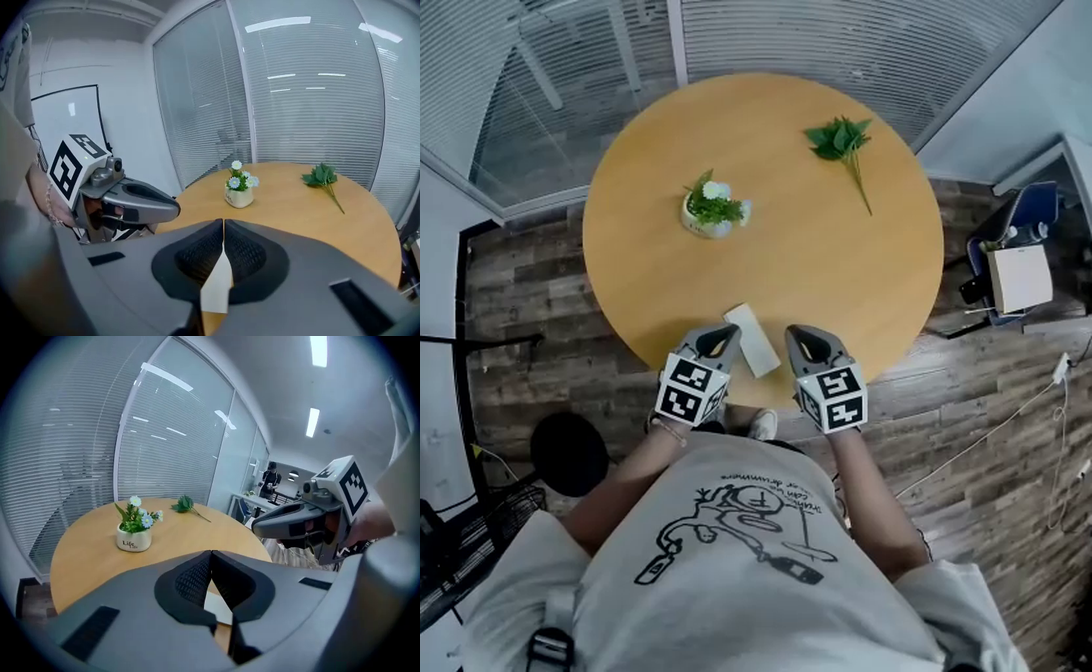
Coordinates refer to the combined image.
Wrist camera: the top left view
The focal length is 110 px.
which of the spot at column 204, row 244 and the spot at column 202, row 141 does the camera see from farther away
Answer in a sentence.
The more distant is the spot at column 202, row 141.
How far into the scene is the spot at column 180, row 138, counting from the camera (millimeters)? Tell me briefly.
Around 1377 millimetres.
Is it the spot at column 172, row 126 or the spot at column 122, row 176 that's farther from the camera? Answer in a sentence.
The spot at column 172, row 126 sits farther back.
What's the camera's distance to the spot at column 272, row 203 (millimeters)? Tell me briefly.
Close to 415 millimetres.
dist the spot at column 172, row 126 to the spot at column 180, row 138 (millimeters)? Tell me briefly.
Looks like 200 millimetres.
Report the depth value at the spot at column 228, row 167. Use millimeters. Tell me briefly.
About 1160 millimetres.
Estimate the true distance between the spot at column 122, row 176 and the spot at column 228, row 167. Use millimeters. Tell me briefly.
Looks like 1042 millimetres.
